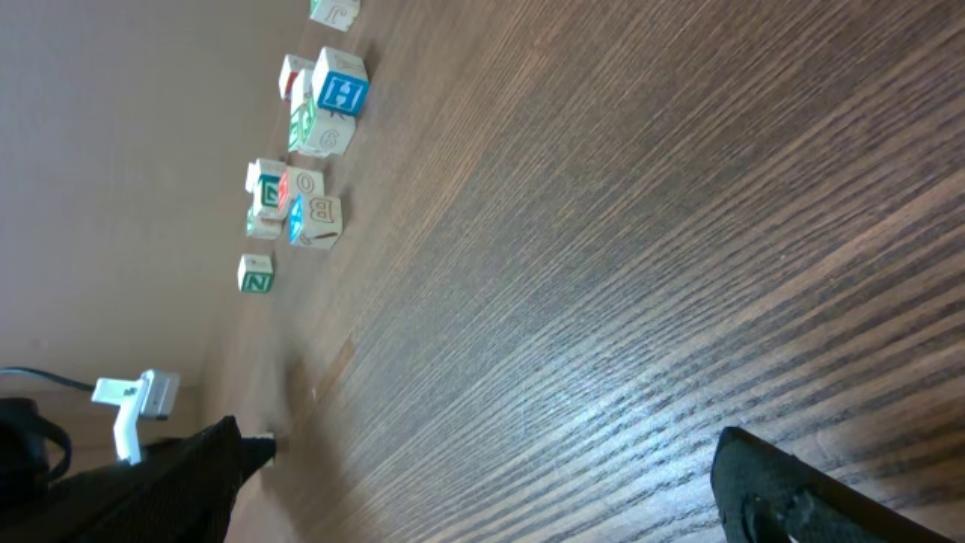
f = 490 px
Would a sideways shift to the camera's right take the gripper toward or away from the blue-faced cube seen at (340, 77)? away from
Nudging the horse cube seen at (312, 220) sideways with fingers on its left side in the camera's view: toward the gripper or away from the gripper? toward the gripper
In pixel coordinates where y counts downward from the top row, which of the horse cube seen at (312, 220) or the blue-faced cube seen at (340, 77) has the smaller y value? the blue-faced cube
